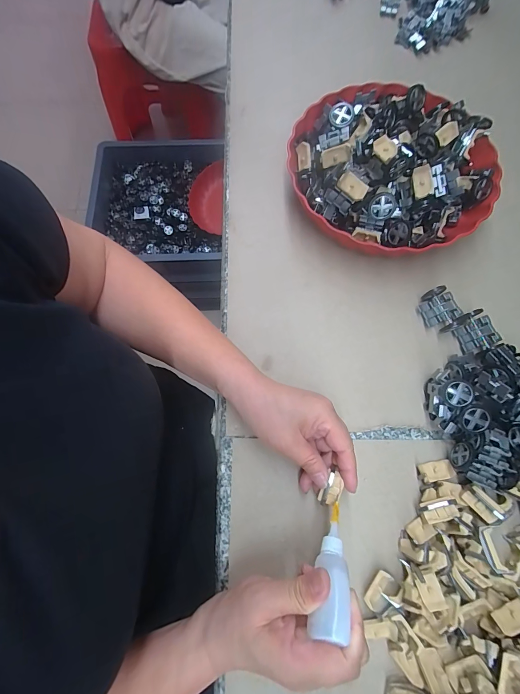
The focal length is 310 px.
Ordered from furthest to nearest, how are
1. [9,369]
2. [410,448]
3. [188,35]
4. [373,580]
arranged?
[188,35] → [410,448] → [373,580] → [9,369]

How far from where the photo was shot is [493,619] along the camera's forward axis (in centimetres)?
26.5

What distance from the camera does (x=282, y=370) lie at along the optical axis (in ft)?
1.12

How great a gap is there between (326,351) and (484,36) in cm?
63.3

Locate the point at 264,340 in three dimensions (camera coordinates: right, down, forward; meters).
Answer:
(0.005, -0.008, 0.352)

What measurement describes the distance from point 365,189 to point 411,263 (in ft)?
0.35

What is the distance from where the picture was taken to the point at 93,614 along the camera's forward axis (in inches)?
7.00

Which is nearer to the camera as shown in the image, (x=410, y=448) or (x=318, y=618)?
(x=318, y=618)

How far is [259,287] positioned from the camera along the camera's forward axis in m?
0.37

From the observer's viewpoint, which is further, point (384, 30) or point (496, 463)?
point (384, 30)

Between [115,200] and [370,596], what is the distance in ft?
3.73

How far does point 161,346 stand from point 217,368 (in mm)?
64

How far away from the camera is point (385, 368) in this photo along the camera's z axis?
346 millimetres

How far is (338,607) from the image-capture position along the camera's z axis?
20.9 centimetres

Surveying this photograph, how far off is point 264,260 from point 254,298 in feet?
0.17

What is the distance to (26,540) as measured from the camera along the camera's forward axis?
0.14 meters

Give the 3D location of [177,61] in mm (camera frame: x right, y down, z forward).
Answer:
(-234, -810, 886)

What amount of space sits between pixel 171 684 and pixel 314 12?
0.93 meters

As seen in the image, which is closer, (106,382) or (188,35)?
(106,382)

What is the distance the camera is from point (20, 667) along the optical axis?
14.4cm

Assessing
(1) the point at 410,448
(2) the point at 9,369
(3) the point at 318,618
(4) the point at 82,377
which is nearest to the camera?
(2) the point at 9,369

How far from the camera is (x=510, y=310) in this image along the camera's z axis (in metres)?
0.38

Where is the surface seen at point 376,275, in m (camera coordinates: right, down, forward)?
(0.139, -0.086, 0.373)
